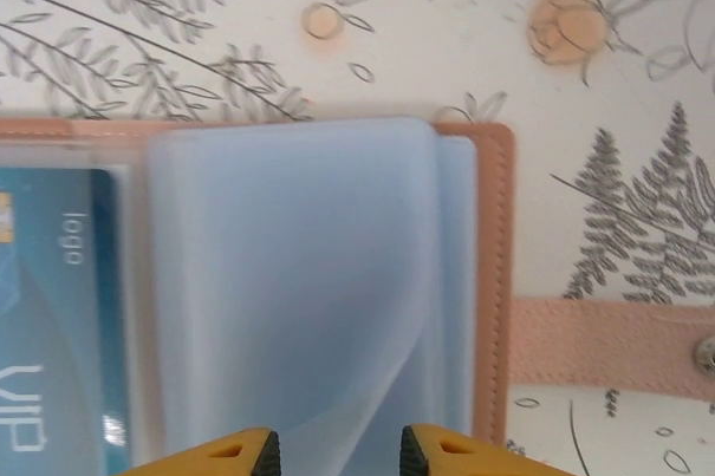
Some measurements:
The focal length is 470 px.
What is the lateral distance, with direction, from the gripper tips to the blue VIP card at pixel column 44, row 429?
6.8 centimetres left
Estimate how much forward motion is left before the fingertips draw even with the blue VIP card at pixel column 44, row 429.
about 1.1 centimetres
